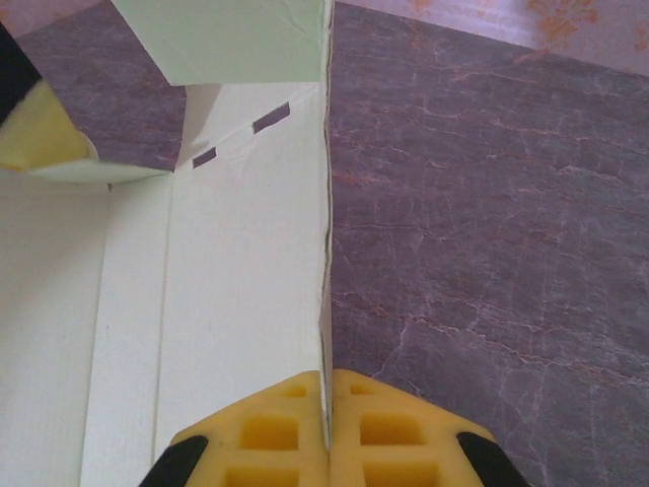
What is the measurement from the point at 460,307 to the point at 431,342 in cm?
2.8

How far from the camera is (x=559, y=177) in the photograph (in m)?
0.28

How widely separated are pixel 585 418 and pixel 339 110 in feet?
0.91

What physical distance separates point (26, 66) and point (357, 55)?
0.32m

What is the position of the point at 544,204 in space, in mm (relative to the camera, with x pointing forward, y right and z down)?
(263, 144, -24)

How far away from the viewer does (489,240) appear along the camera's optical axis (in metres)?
0.25

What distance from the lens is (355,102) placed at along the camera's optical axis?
1.153ft

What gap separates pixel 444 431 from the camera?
6.4cm

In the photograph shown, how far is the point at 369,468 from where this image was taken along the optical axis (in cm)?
5.8

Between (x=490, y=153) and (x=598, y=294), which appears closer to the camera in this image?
(x=598, y=294)

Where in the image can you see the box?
[233, 304]

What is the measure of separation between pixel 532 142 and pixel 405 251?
5.74 inches

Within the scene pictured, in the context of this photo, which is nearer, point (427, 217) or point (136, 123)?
point (427, 217)

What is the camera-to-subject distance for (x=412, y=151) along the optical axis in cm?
30.5

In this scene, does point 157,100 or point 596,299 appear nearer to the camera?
point 596,299

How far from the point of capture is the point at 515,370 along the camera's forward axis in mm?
197

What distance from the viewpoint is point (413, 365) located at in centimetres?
20.3

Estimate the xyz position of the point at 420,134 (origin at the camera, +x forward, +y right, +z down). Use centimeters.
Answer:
(31.7, 7.3, -8.5)
